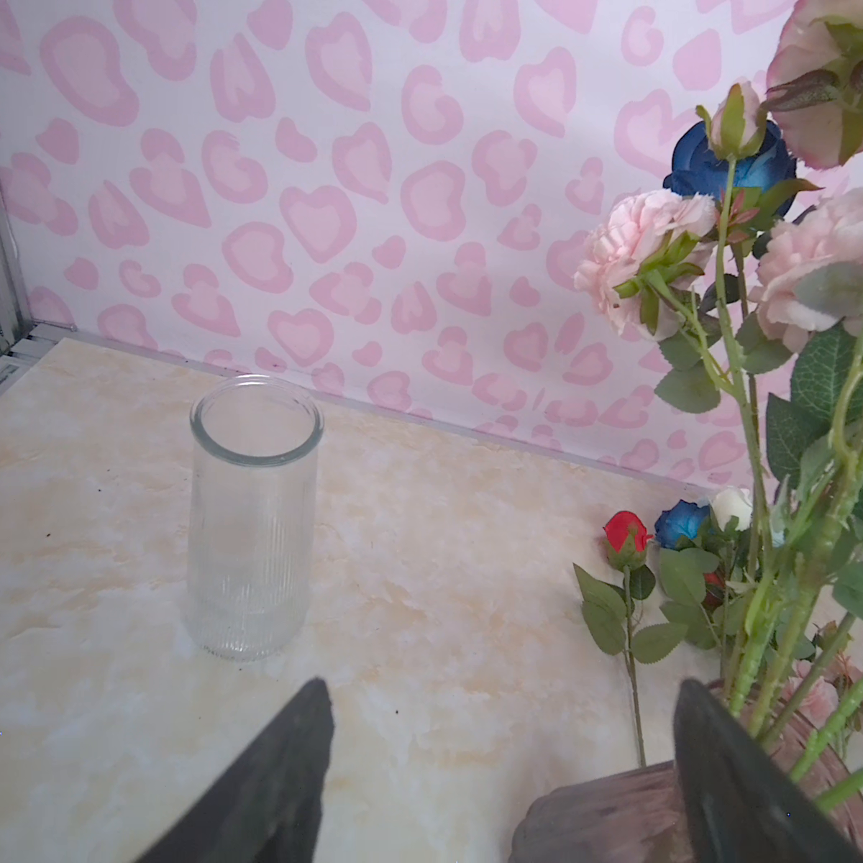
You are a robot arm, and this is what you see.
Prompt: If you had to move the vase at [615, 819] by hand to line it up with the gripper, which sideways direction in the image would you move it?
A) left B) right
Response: A

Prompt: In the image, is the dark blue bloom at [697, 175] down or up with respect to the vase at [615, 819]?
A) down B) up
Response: B

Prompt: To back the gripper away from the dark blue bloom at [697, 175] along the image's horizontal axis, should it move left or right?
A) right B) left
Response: B

